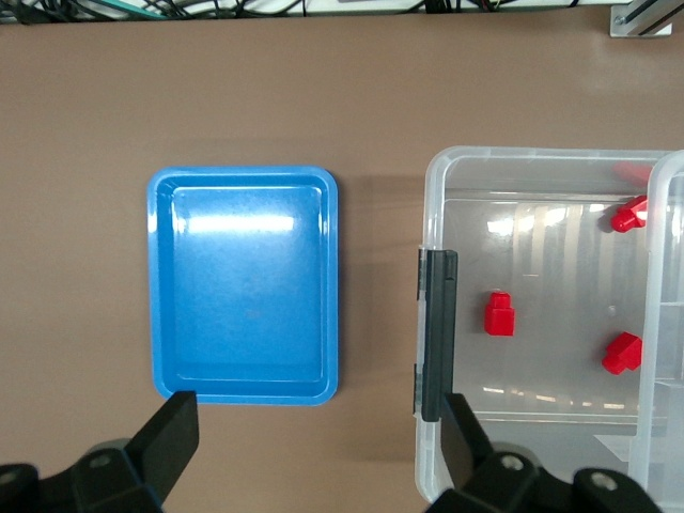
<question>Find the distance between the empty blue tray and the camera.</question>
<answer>58.2 cm.</answer>
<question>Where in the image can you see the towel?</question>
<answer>No towel in view, so I can't say.</answer>
